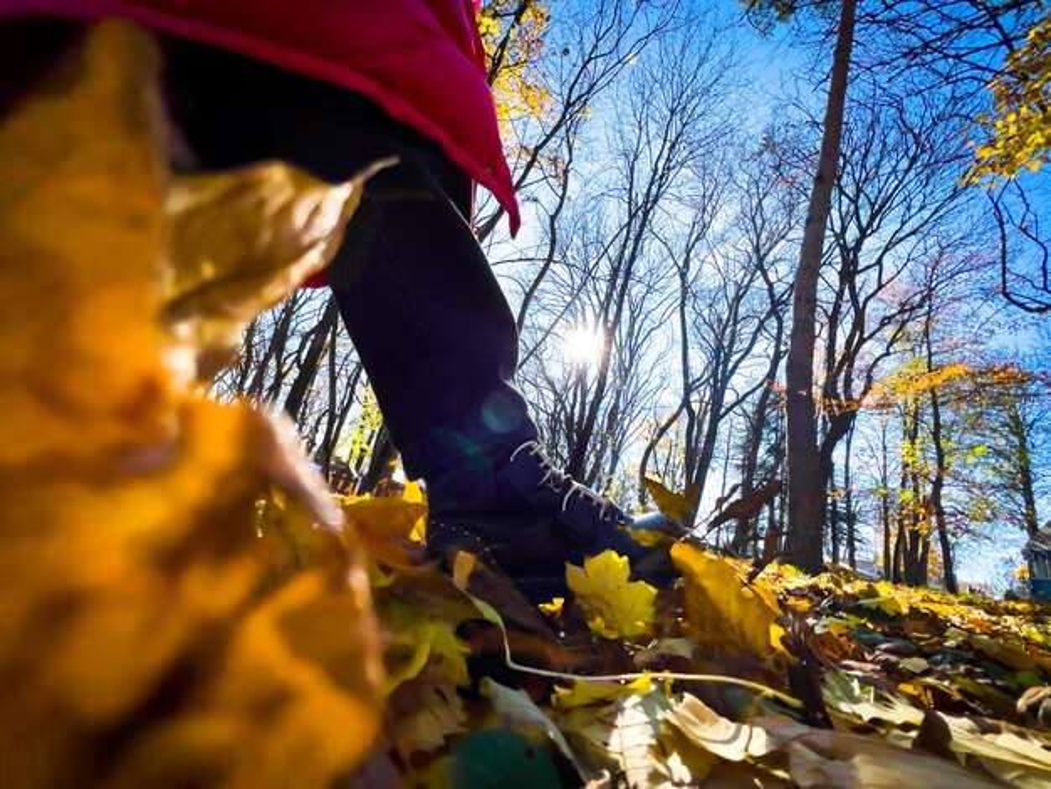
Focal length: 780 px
Q: Could you check if the dark jeans located at [383, 249] is closer to the camera than 100 centimetres? (Y/N)
A: Y.
Q: Is the fallen leaf located at [729, 606] more in the foreground than the dark sneaker located at [531, 519]? (Y/N)
A: Y.
Q: Depth ordering question: the shoe lace located at [566, 484] in front of the surface at [339, 52] relative to the camera? (Y/N)
A: N.
